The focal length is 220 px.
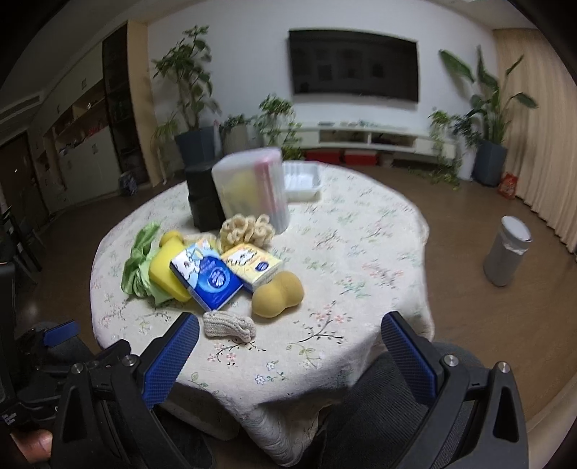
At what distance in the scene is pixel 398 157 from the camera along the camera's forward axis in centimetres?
200.0

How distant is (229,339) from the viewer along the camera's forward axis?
20.6 cm

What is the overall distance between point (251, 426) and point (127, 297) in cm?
24.4

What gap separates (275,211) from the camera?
0.332 metres

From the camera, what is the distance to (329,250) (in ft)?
1.020

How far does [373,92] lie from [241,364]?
7.878 ft

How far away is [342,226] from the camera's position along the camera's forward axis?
1.174ft

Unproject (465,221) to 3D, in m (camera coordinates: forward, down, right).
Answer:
(1.172, -0.204, 1.228)

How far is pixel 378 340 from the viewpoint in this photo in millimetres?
209

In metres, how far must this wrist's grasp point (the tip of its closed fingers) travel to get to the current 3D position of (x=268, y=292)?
0.088

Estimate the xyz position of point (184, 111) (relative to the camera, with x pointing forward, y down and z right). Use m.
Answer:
(1.715, -1.395, -1.053)

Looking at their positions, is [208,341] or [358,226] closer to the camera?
[208,341]

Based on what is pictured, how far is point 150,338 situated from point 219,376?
0.330 feet

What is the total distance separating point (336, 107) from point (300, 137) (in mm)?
574

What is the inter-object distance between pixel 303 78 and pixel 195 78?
42.72 inches

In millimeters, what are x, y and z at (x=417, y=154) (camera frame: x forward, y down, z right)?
(1945, -1047, 1392)

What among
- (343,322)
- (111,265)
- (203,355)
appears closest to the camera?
(203,355)

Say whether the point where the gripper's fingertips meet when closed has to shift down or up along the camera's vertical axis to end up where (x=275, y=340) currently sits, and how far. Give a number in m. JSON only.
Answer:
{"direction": "down", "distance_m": 0.052}

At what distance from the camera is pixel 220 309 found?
23.9 cm

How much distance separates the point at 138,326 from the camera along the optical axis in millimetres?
216

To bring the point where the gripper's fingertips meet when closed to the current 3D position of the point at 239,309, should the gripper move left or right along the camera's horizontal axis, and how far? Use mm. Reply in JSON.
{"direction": "left", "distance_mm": 57}

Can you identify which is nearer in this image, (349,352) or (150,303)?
(349,352)

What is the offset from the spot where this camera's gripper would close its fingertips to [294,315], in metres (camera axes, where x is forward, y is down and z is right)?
(0.099, 0.032, 0.005)

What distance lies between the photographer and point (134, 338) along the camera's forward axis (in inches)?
7.87

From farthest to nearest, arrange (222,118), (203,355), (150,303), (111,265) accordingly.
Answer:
(222,118), (111,265), (150,303), (203,355)

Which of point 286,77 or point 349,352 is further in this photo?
point 286,77

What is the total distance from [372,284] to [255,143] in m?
2.129
